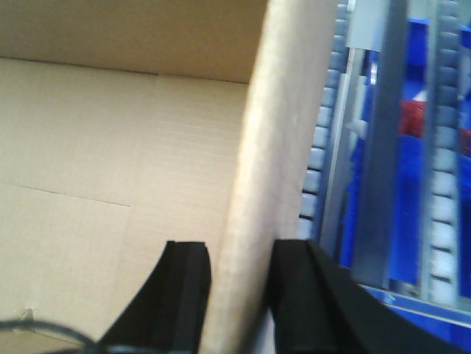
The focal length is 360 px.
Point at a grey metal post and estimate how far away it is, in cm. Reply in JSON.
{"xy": [383, 147], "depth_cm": 42.1}
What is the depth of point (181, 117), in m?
0.34
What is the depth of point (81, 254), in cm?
33.1
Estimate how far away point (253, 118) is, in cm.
8.6
